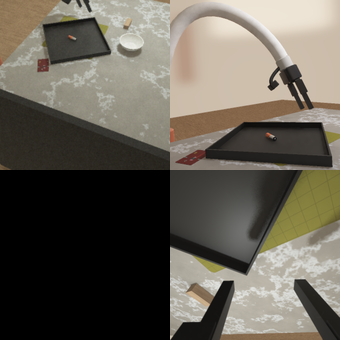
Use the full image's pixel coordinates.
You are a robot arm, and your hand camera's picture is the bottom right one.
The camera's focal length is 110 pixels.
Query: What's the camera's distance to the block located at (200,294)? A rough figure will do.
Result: 0.30 m
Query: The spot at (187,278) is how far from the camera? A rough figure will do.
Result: 0.29 m
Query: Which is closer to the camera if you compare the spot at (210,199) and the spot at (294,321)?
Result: the spot at (210,199)
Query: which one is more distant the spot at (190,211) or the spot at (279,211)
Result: the spot at (190,211)
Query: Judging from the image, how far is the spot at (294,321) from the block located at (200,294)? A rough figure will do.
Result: 0.31 m
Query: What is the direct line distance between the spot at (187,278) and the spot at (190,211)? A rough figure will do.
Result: 0.20 m
